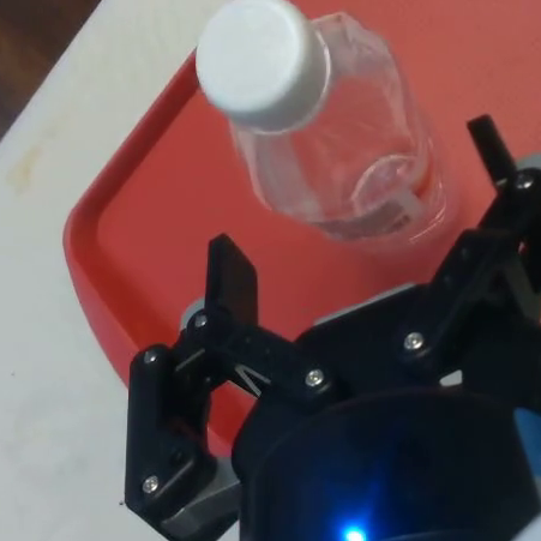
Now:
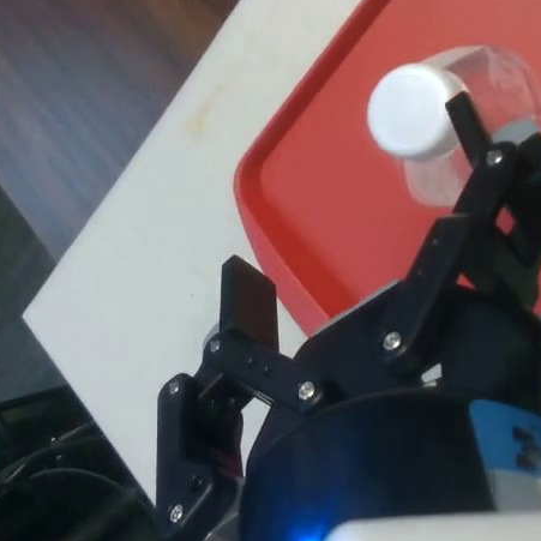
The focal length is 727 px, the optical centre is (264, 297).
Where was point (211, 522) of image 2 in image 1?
moved
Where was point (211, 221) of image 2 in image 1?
[38, 282]
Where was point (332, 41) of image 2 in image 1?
[174, 77]
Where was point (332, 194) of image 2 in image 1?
[178, 248]
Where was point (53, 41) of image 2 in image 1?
out of view
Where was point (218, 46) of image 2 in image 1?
[49, 86]
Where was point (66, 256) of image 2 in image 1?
out of view
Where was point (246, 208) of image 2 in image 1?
[77, 263]
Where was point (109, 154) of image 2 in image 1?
out of view
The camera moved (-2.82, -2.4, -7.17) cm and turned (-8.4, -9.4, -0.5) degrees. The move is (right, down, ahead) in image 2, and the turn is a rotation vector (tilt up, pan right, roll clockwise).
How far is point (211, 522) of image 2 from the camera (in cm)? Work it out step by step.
In image 1: it moved, so can't triangulate
Estimated depth ≈ 16.7 cm
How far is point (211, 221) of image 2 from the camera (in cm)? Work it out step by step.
In image 1: (38, 282)
Lens distortion: small
Without the rotation = (38, 282) rotated by (8.4, 9.4, 0.5) degrees = (162, 175)
Shift in x = 162 − 211 = -49 px
Pixels from centre = 162 − 264 = -102 px
Depth = (focal length × move right − pixels from centre × move ahead) ÷ shift = (727 × (-2.82) − (-102) × (-7.17)) ÷ (-49) = (-2050.14 − 731.34) ÷ (-49) = -2781.48 ÷ (-49) = 56.8 cm
